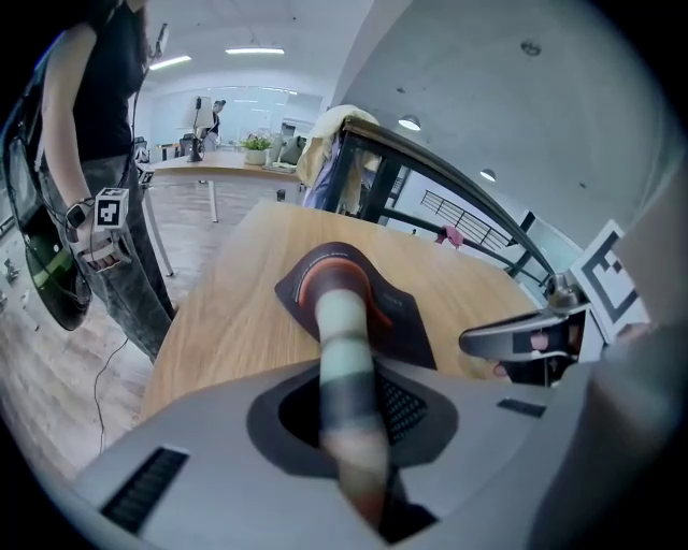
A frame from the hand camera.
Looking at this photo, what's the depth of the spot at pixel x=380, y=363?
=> 9.2 cm.
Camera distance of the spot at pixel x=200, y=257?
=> 108.9 cm.
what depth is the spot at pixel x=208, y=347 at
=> 9.7 cm.
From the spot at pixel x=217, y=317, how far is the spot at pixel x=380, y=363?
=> 13.7 cm.
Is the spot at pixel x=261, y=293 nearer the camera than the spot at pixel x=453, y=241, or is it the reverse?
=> The spot at pixel x=261, y=293.
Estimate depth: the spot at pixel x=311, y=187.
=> 49.8 cm.
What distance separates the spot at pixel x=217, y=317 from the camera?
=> 11.8 cm.
